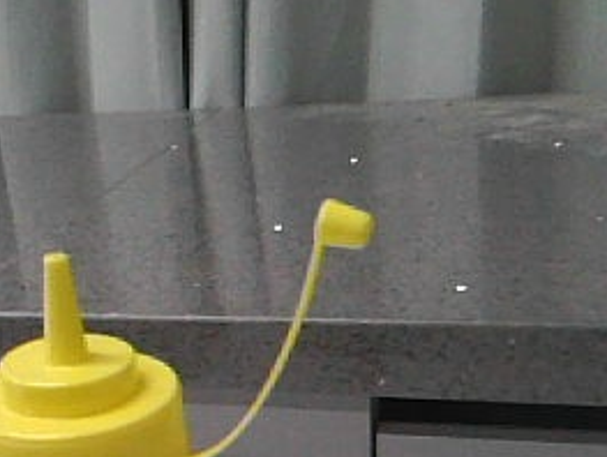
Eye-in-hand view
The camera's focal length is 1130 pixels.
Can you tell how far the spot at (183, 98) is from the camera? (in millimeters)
It's 1207 mm away.
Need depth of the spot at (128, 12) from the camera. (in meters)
1.173 m, roughly.
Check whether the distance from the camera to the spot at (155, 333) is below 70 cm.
Yes
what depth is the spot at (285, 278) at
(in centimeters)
The camera is 62.5 cm from the spot at (285, 278).
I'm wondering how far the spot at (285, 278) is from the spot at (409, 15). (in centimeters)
My estimate is 61.9 cm.
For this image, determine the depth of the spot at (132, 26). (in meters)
It's 1.178 m away.
